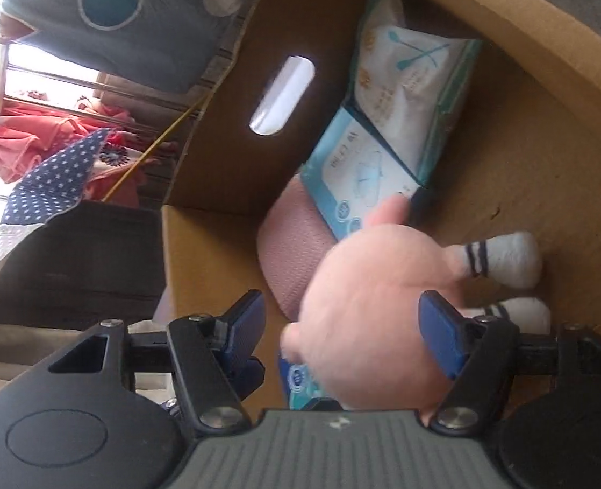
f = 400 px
Prompt: What's the camera's distance to the spot at x=50, y=242? Measure in cm. Reply in plain English.
Response: The spot at x=50, y=242 appears at a camera distance of 85.3 centimeters.

Prompt: What's the camera's distance to the spot at x=149, y=286? Measure in cm. Reply in plain English.
Response: The spot at x=149, y=286 appears at a camera distance of 95.9 centimeters.

Prompt: What's the camera's distance to the spot at x=296, y=280? Measure in cm. Reply in plain English.
Response: The spot at x=296, y=280 appears at a camera distance of 31.2 centimeters.

Prompt: What's the camera's distance to the spot at x=180, y=337? Measure in cm. Reply in plain English.
Response: The spot at x=180, y=337 appears at a camera distance of 8.7 centimeters.

